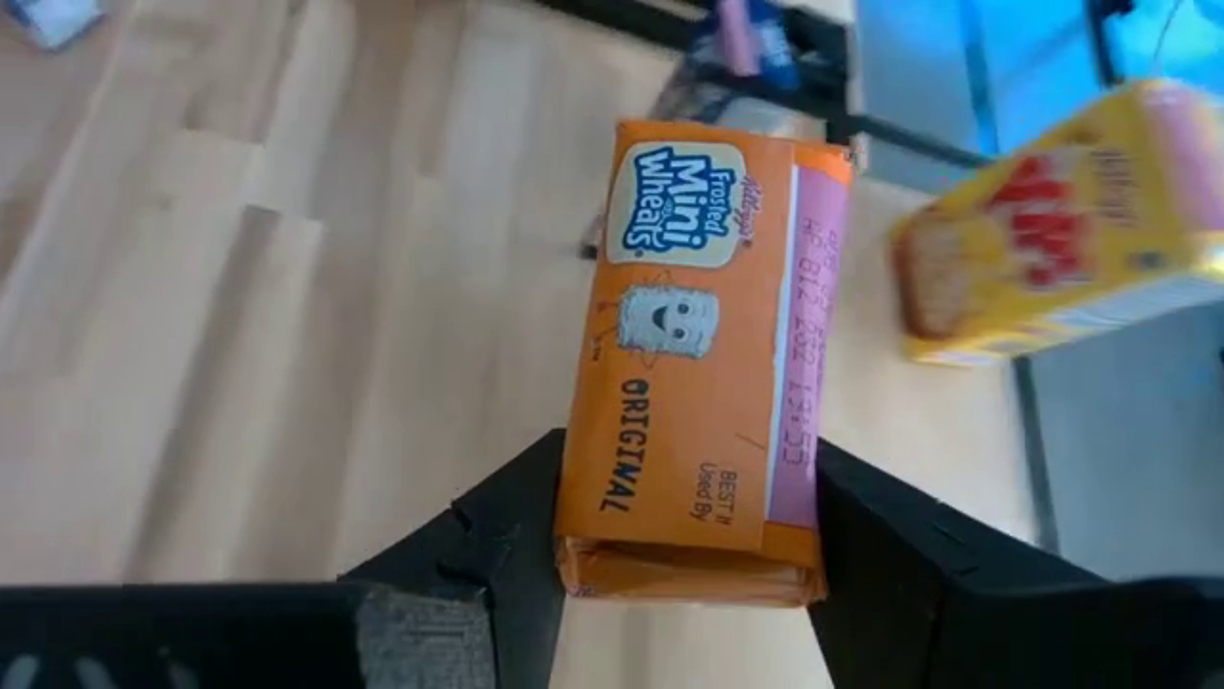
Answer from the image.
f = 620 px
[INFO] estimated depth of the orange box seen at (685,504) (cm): 8.0
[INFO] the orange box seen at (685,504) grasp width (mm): 34
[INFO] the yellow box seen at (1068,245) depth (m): 0.230
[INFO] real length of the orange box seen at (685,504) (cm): 7.2
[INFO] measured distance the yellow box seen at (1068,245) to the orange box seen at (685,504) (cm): 22.6
